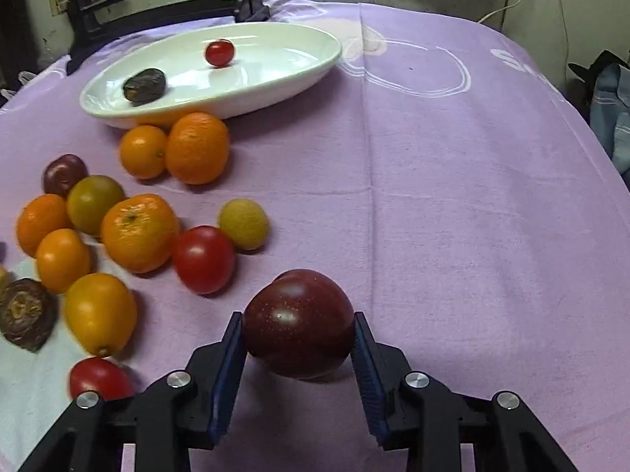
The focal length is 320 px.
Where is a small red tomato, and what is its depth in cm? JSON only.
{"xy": [205, 251], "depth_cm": 13.5}
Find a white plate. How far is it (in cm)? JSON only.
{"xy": [278, 60], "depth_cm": 28.9}
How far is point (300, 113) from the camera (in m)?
0.234
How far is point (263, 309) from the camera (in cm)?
10.2
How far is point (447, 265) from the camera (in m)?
0.149
